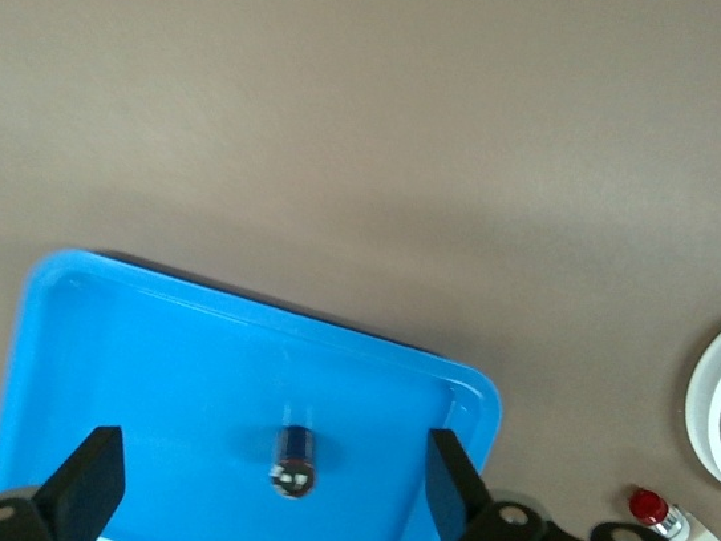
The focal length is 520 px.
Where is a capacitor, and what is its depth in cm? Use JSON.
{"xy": [292, 460], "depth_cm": 34.1}
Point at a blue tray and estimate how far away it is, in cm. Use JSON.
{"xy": [144, 364], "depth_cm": 37.6}
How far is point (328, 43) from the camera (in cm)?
34.0
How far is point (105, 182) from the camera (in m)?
0.356
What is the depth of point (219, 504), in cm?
39.6
